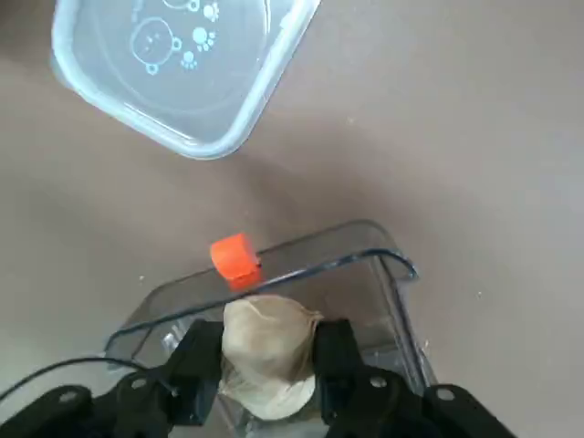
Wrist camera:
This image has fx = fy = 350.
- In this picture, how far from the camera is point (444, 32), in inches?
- It's about 7 inches away.
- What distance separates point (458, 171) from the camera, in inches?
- I'd say 8 inches.
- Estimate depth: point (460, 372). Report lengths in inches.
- Maybe 10 inches.
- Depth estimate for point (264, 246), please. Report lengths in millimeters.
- Maybe 227 millimeters.
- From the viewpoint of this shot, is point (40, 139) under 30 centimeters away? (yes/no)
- Yes
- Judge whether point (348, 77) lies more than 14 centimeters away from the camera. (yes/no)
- Yes
